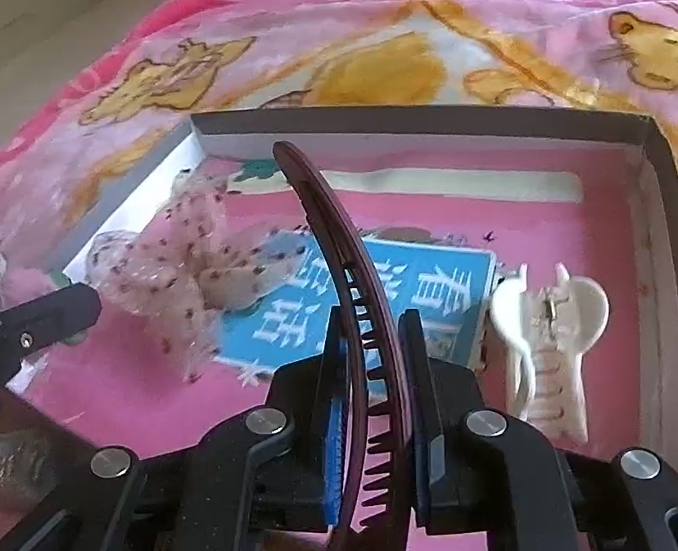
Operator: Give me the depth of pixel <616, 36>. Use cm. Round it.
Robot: Depth: 36 centimeters.
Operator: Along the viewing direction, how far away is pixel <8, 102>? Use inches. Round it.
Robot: About 30 inches.
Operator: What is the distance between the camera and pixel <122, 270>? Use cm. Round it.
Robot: Pixel <122, 270> sits about 22 centimeters away.
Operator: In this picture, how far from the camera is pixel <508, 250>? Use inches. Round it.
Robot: Looks like 9 inches.
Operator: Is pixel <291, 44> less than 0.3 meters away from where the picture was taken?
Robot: Nope
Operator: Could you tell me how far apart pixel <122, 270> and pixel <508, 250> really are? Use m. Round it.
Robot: 0.18 meters
